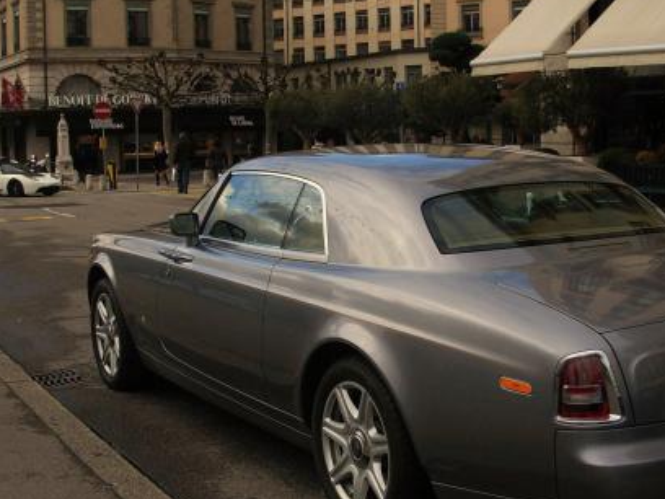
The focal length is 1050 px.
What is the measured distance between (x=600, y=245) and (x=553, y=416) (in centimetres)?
116

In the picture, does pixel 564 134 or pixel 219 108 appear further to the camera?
pixel 219 108

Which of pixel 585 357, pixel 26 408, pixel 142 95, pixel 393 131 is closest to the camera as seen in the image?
pixel 585 357

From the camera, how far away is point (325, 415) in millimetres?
4198

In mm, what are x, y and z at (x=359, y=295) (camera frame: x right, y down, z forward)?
(104, 180, 4059)

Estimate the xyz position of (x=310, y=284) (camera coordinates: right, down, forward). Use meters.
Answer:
(-0.09, 0.15, 4.34)

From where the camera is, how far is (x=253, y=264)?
190 inches

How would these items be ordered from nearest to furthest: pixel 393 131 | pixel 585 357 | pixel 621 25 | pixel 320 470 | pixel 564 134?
pixel 585 357
pixel 320 470
pixel 621 25
pixel 564 134
pixel 393 131

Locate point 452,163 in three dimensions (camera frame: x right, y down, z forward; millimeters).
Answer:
(548, -391, 4786)

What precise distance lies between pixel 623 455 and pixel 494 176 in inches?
65.1

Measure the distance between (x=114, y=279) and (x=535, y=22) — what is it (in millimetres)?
15802

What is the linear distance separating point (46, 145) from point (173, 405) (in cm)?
5684

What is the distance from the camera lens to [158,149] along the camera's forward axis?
40.8m

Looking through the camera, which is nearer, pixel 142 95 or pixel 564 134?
pixel 564 134

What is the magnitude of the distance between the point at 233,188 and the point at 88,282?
1.94m

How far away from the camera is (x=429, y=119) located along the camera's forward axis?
958 inches

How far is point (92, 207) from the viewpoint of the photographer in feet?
88.6

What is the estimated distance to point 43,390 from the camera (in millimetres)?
6415

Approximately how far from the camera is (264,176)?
5.23 m

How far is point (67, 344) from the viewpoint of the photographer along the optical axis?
824 centimetres

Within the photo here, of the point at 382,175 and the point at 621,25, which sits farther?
the point at 621,25

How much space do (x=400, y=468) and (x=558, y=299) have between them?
842 millimetres

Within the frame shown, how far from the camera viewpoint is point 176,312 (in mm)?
5406
